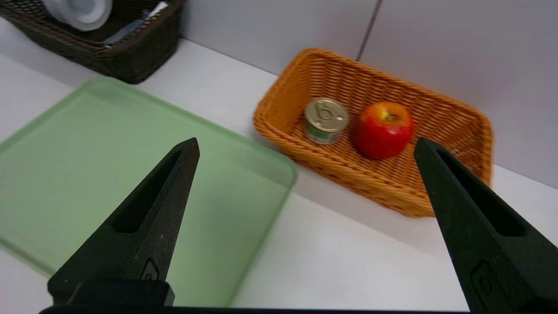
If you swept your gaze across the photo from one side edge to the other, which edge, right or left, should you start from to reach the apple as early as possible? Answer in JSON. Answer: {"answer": "right"}
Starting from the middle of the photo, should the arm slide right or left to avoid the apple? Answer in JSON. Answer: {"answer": "left"}
